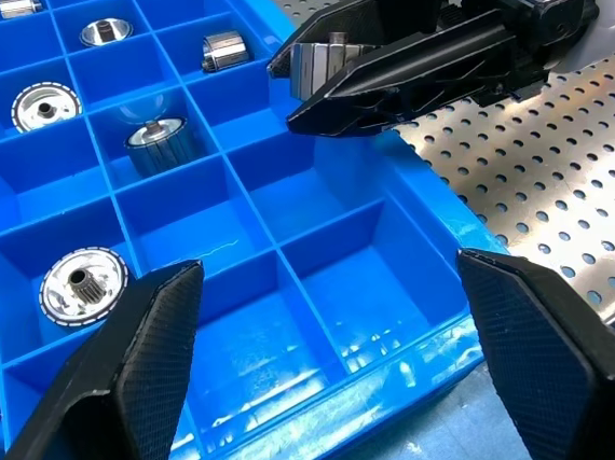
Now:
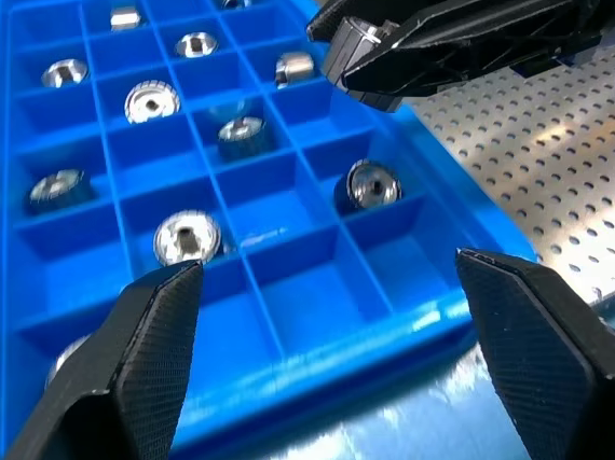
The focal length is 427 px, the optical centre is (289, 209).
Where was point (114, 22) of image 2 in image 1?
[5, 9]
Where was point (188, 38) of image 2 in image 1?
[95, 23]
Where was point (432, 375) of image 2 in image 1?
[404, 428]
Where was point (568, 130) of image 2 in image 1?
[545, 103]
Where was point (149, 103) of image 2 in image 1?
[42, 108]
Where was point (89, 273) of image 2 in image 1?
out of view
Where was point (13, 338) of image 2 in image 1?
out of view
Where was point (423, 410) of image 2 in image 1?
out of view
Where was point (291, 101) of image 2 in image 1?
[219, 93]
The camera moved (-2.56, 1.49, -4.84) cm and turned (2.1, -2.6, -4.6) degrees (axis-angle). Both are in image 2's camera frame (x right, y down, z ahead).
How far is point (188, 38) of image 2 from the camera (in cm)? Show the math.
Same point in image 1: (95, 23)
Lens distortion: small
Without the rotation = (95, 23) rotated by (-2.1, 2.6, 4.6) degrees = (135, 31)
Disparity in x = 135 - 188 = -53 px
Pixels from centre = 135 - 289 = -154 px
Depth = (focal length * move right - pixels from centre * move ahead) / disparity = (427 * (-2.56) - (-154) * (-4.84)) / (-53) = (-1093.12 - 745.36) / (-53) = -1838.48 / (-53) = 34.7 cm
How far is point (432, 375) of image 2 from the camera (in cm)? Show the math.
Same point in image 1: (404, 428)
Lens distortion: small
Without the rotation = (404, 428) rotated by (-2.1, 2.6, 4.6) degrees = (408, 461)
Disparity in y = 461 - 375 = 86 px
Pixels from centre = 461 - 209 = 252 px
Depth = (focal length * move down - pixels from centre * move ahead) / disparity = (427 * 1.49 - 252 * (-4.84)) / 86 = (636.23 - (-1219.68)) / 86 = 1855.91 / 86 = 21.6 cm
